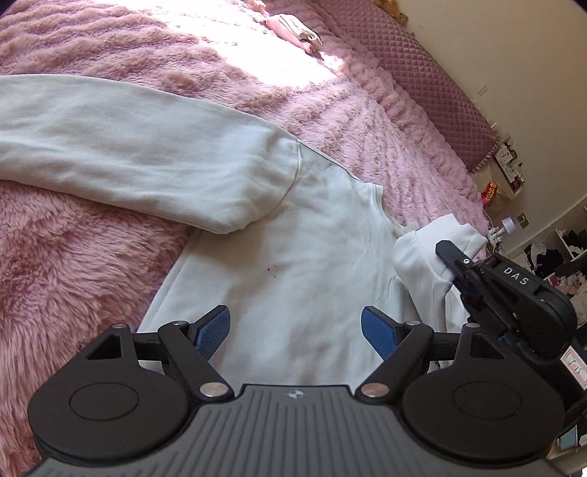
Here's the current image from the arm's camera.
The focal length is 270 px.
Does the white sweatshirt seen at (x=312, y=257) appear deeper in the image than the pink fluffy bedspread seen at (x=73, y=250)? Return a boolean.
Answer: True
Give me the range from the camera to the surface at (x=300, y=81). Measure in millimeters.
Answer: 610 mm or so.
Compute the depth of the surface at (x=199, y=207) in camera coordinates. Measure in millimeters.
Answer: It's 191 mm away.
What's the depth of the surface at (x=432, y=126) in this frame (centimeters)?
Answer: The camera is 152.4 cm from the surface at (x=432, y=126).
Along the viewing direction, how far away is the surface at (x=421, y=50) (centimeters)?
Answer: Close to 137.3 cm.
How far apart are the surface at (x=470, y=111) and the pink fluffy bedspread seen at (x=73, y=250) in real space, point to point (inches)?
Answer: It's about 85.2 in.
